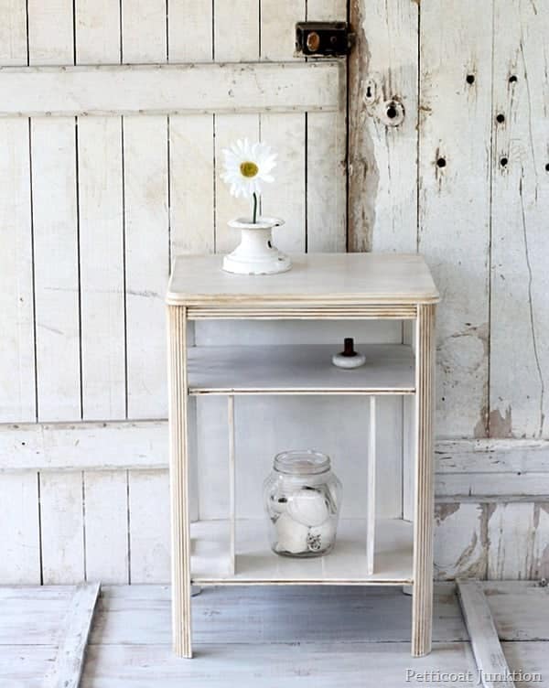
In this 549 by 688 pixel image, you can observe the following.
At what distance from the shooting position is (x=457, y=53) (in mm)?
2820

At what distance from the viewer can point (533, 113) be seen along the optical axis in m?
2.84

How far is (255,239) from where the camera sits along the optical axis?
263cm

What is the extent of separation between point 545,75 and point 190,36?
2.66 ft

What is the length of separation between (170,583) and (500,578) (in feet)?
2.66

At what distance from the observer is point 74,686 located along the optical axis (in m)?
2.50

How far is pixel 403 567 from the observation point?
265 cm

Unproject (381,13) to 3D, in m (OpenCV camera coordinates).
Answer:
(0.24, -0.75, 2.82)

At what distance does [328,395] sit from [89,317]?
23.5 inches

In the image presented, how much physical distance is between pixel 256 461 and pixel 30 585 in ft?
2.07

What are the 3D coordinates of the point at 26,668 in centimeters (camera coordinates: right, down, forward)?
(-52, 68, 262)

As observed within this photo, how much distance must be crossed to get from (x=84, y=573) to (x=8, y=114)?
1.11 m

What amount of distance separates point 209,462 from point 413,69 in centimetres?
104

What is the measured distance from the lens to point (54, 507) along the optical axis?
9.87 ft

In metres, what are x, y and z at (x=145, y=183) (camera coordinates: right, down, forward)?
(-0.30, -0.37, 2.88)

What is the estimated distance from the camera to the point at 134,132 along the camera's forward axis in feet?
9.37

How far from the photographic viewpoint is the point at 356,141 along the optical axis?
9.41 ft

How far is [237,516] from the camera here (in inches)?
118
